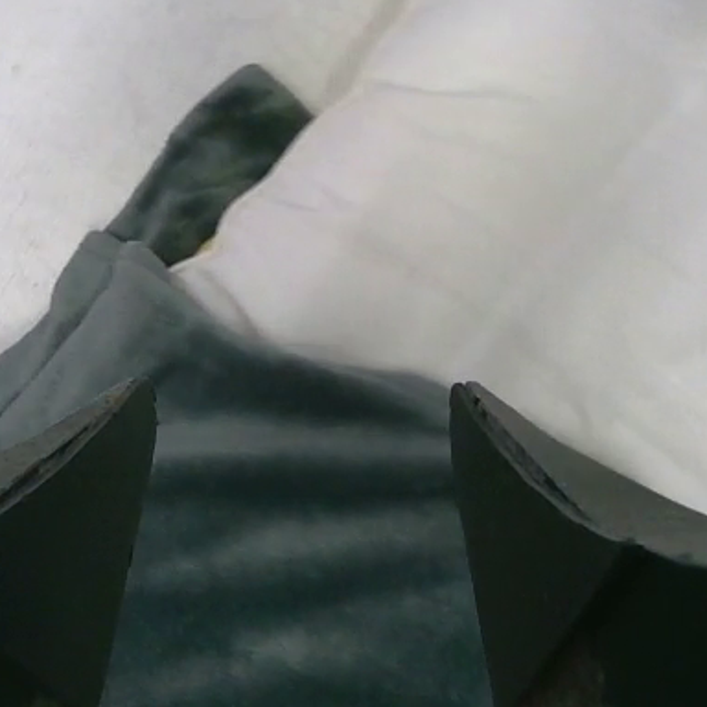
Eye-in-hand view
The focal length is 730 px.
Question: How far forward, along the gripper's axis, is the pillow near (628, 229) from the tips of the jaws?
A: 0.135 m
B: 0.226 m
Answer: A

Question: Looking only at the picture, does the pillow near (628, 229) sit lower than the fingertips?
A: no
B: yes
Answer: A

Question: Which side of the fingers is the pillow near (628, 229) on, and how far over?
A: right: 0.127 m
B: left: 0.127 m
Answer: A

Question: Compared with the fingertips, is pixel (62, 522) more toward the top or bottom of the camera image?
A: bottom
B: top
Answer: A

